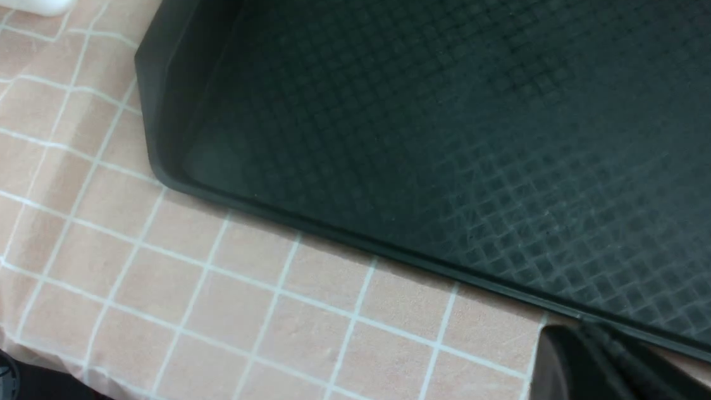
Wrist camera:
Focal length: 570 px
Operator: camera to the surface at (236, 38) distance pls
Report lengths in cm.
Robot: roughly 39.4 cm
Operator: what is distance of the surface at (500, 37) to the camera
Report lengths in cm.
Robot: roughly 34.9 cm
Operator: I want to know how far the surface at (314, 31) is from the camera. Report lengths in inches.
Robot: roughly 15.0 in
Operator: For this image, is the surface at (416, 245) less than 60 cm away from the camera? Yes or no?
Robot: yes
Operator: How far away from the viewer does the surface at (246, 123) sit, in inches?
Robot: roughly 14.6 in
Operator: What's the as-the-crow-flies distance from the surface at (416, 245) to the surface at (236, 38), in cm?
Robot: roughly 19.0 cm
